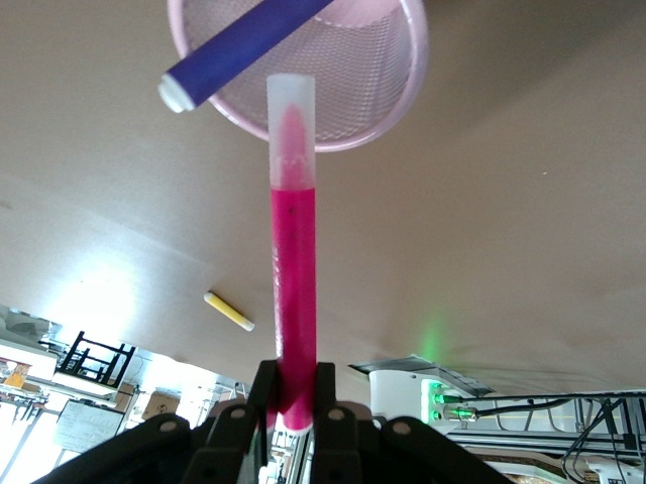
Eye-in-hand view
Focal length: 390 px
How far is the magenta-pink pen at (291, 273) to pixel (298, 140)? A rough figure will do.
approximately 4cm
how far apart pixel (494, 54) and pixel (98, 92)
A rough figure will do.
approximately 29cm
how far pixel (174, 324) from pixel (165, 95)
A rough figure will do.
approximately 78cm
